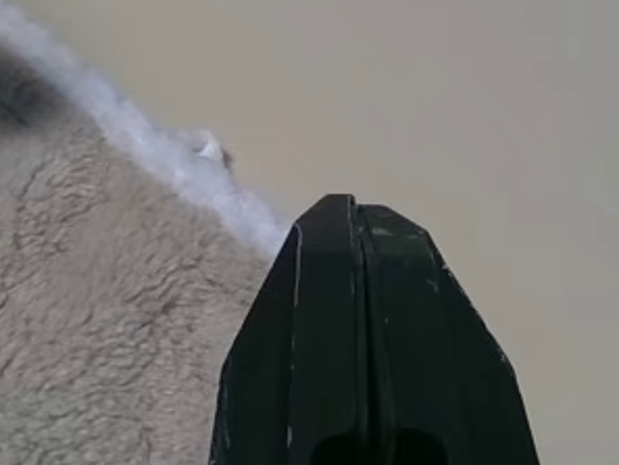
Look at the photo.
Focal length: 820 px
The z-distance from the camera to pixel (x=524, y=132) is 24 cm.
From the lens, pixel (x=40, y=180) is about 19 cm away.
The camera is separated from pixel (x=13, y=288) by 17 cm.
Seen from the camera, pixel (x=586, y=288) lies at a depth of 20 cm.
Seen from the camera, pixel (x=307, y=63) lies at a depth of 24 cm.
The image puts pixel (x=603, y=224) at a depth of 22 cm.
Pixel (x=415, y=317) has a depth from the camera of 9 cm.
